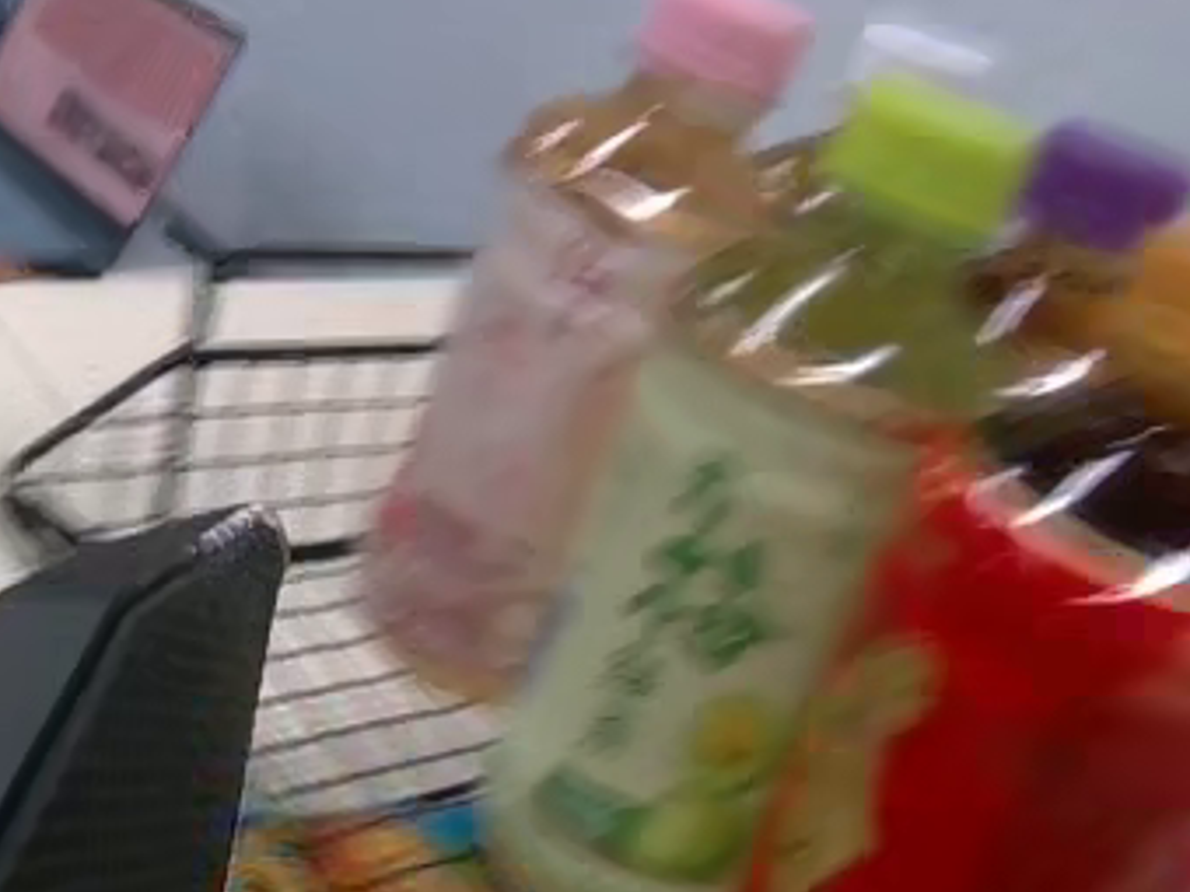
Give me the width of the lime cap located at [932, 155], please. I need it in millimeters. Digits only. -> 27
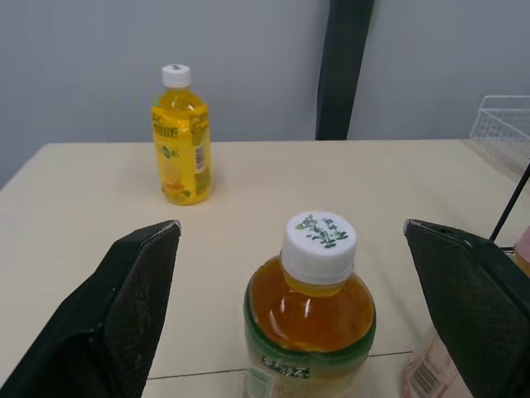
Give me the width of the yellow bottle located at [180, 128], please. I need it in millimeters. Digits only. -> 60
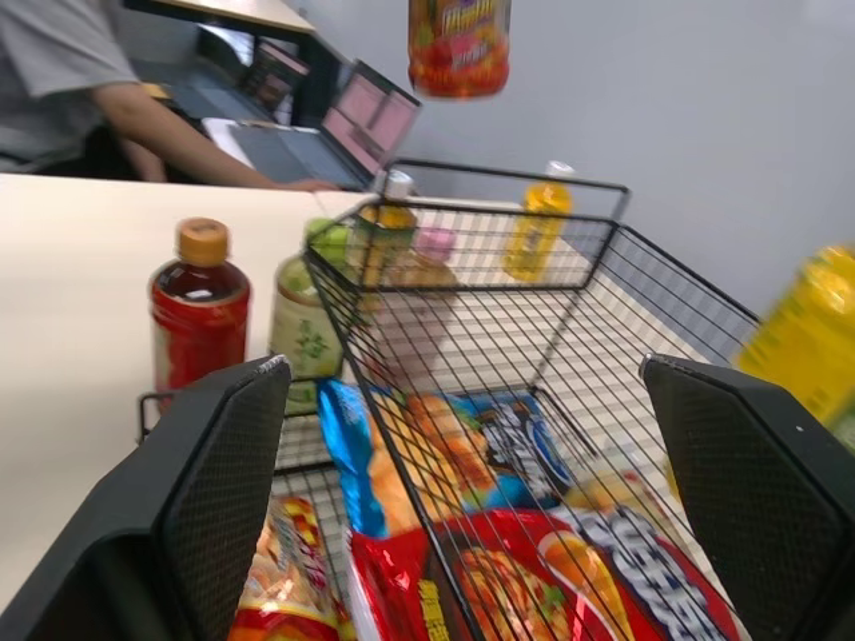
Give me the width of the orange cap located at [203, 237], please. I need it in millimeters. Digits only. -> 27
